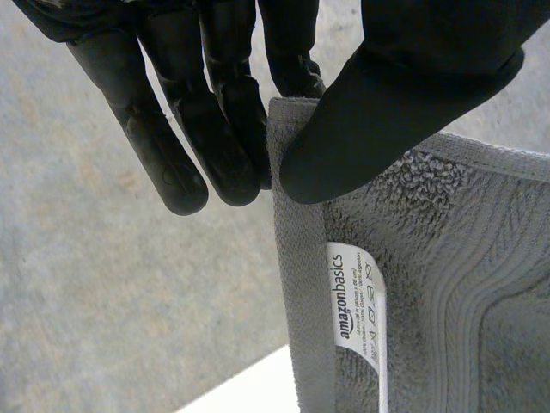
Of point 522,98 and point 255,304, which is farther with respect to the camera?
point 522,98

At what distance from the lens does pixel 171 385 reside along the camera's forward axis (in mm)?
588

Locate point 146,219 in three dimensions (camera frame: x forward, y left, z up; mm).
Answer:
(610, 234, -19)

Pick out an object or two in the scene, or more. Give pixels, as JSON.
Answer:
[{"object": "towel", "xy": [447, 257]}, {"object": "white label", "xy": [355, 300]}]

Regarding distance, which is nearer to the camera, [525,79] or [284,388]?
[284,388]

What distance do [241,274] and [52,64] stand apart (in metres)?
0.511

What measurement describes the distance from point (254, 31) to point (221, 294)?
1.819ft

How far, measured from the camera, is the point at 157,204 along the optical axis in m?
0.619

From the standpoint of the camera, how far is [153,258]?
606mm

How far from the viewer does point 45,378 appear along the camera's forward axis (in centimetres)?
53.9

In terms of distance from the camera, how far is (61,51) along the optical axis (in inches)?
23.88

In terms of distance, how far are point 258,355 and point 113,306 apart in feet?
0.902

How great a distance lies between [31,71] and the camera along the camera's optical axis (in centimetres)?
58.8

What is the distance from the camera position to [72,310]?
56.1 cm

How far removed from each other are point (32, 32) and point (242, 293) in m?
0.606

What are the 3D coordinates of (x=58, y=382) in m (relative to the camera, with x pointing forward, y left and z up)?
(0.544, 0.353, -0.281)

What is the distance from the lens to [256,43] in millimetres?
717

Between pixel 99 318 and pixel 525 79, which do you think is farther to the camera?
pixel 525 79
